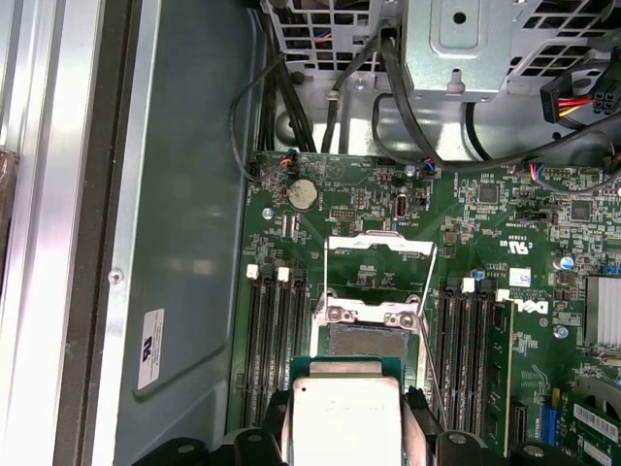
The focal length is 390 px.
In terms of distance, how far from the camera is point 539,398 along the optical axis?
241 millimetres

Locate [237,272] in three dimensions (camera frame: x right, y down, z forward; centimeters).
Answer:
(-4.9, 2.3, 26.2)

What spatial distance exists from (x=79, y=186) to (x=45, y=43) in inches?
5.01

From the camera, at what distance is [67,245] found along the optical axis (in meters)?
0.30

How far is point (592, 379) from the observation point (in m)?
0.21

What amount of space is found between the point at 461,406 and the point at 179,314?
185 mm

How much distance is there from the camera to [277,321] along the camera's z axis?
258 mm

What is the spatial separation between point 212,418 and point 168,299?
123 millimetres

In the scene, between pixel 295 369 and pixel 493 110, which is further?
pixel 493 110

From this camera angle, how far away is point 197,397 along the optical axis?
21.1cm

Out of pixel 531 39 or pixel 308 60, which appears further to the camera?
pixel 308 60

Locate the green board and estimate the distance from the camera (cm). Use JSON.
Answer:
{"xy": [505, 223], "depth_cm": 25.0}

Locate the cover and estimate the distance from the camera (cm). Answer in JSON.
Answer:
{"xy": [359, 243], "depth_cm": 25.5}

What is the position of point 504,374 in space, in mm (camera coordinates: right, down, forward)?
(112, 78, 219)

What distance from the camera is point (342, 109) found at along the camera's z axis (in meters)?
0.28

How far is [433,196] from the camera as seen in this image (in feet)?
0.84

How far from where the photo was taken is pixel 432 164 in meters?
0.24

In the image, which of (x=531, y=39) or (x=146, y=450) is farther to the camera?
(x=531, y=39)

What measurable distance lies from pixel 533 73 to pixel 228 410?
1.005ft
